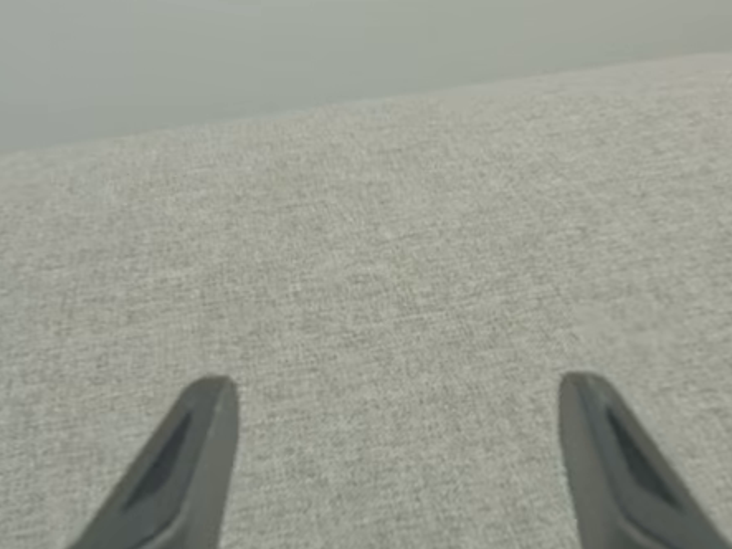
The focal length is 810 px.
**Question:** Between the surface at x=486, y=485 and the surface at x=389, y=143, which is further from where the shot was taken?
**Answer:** surface at x=389, y=143

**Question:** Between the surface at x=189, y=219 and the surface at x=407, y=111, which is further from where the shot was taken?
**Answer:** surface at x=407, y=111

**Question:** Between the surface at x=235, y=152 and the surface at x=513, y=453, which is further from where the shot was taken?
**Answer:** surface at x=235, y=152

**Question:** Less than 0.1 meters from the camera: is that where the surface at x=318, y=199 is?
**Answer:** no

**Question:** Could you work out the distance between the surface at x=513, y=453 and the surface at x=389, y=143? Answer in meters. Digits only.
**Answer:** 0.147

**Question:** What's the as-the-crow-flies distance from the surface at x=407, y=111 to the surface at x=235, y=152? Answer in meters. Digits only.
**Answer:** 0.068

